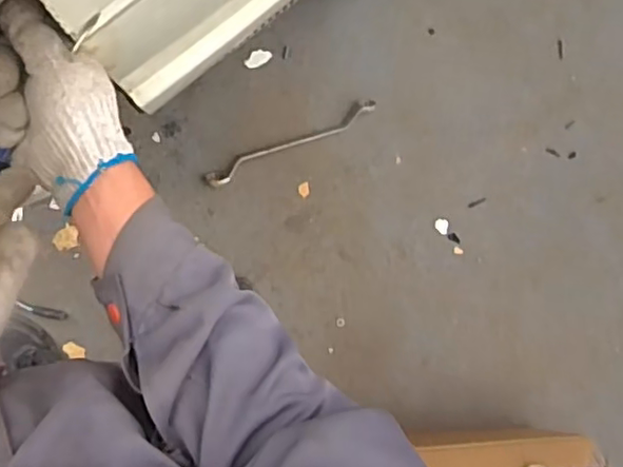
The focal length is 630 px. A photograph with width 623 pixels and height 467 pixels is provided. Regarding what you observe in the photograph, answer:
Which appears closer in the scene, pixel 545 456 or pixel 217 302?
pixel 217 302

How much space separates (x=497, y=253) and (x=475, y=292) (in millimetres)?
104

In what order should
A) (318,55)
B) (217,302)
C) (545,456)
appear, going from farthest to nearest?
(318,55), (545,456), (217,302)

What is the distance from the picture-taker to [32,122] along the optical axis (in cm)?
41.6

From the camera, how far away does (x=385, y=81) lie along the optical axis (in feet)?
4.512

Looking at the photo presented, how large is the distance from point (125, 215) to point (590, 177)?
4.414 feet

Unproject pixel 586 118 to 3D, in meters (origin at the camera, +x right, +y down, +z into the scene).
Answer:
(0.640, -0.267, 1.466)

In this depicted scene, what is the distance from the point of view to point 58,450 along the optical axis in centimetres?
34.1

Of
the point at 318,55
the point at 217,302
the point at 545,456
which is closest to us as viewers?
the point at 217,302

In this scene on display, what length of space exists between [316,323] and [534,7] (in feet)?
2.829

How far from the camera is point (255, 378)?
15.67 inches

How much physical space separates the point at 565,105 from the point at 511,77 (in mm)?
144

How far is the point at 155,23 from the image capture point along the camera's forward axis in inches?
20.71

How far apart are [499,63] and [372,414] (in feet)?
4.040

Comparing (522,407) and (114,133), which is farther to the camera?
(522,407)

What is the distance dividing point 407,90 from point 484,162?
0.247 meters

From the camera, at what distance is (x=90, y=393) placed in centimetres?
37.6

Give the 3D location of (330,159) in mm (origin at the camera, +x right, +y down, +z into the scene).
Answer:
(41, -161, 1370)

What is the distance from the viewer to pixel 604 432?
5.075 feet

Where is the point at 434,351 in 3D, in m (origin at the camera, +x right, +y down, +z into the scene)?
(0.283, 0.271, 1.443)

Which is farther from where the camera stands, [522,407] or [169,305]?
[522,407]

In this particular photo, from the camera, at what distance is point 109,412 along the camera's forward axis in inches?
14.61

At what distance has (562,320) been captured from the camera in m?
1.489
